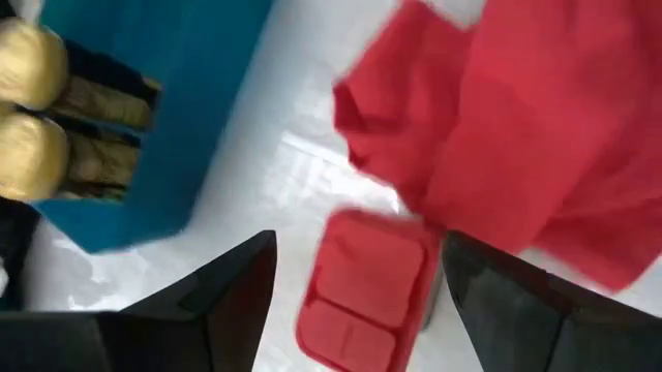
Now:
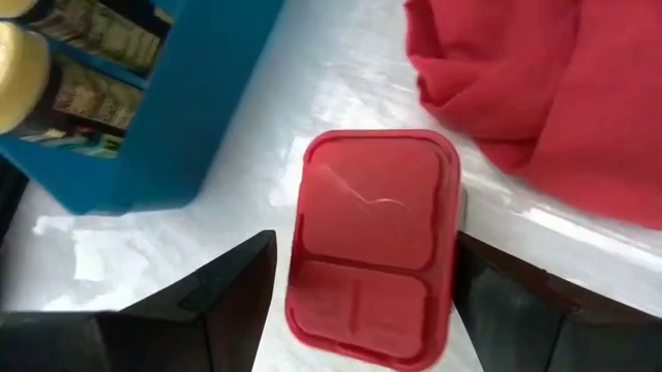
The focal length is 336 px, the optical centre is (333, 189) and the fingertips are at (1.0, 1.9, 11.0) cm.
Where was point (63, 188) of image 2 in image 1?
[79, 233]
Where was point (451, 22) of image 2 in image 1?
[368, 102]
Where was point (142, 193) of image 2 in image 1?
[141, 229]
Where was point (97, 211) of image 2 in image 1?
[108, 248]
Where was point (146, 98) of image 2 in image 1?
[142, 158]
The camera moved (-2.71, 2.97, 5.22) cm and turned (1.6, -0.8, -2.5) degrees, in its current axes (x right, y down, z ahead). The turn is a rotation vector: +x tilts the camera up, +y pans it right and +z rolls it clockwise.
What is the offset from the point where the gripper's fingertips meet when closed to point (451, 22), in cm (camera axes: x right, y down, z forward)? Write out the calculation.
Same point in image 1: (368, 102)
Lens distortion: small
With the camera's turn undone = (368, 102) rotated by (-1.6, 0.8, 2.5) degrees = (376, 114)
Shift in y = 114 − 22 = 92 px
Pixels from centre = 114 − 189 = -75 px
Depth = (focal length × move down − pixels from centre × move ahead) ÷ shift = (336 × 2.97 − (-75) × 5.22) ÷ 92 = (997.92 − (-391.5)) ÷ 92 = 1389.42 ÷ 92 = 15.1 cm
Right of the camera = (x − centre x) × depth ÷ focal length = (451 − 333) × 15.1 ÷ 336 = 5.3 cm
Down from the camera = (y − centre y) × depth ÷ focal length = (22 − 189) × 15.1 ÷ 336 = -7.5 cm
From the fingertips = (right, down, depth) − fingertips = (5.3, -7.5, 15.1) − (1.0, 1.9, 11.0) = (4.3, -9.4, 4.1) cm
Would the fingertips close on that exact spot? no
